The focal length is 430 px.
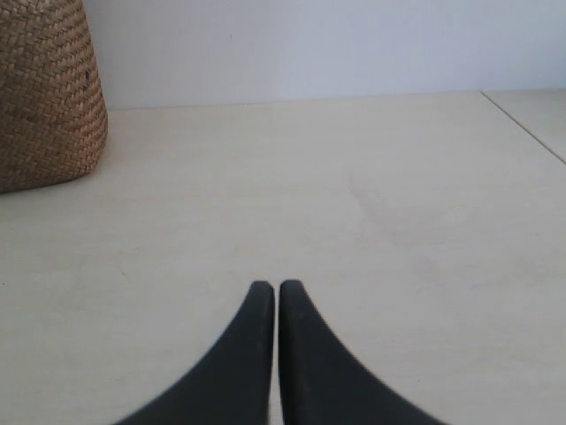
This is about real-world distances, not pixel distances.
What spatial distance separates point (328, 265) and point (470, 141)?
28.4 centimetres

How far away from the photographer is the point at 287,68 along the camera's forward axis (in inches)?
24.90

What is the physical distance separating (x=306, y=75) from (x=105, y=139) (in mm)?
292

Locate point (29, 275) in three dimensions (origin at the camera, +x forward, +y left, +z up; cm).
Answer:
(37.5, 21.5, -7.0)

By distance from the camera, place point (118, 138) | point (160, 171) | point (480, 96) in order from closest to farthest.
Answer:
point (160, 171)
point (118, 138)
point (480, 96)

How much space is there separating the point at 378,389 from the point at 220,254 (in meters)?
0.33

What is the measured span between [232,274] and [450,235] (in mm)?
201

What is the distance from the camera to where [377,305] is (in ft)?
1.11

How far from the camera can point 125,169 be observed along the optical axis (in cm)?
51.1

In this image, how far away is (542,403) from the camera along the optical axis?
0.890ft

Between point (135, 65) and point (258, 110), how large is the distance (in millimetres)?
182

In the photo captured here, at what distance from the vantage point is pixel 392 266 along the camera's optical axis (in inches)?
14.62

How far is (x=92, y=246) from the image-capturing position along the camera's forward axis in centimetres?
40.3

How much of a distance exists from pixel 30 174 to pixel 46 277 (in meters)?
0.14

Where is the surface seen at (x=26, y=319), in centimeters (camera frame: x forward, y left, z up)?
(33.7, 19.5, -9.6)

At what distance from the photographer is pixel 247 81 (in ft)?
2.10

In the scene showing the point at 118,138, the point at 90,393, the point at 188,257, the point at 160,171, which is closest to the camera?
the point at 90,393

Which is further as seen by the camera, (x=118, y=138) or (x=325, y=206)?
(x=118, y=138)

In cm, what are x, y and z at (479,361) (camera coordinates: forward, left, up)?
(29.6, -13.3, -11.3)

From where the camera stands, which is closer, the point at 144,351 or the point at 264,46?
the point at 144,351

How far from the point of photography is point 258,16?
586 millimetres

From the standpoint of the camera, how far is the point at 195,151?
542 mm

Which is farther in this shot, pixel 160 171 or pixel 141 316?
pixel 160 171
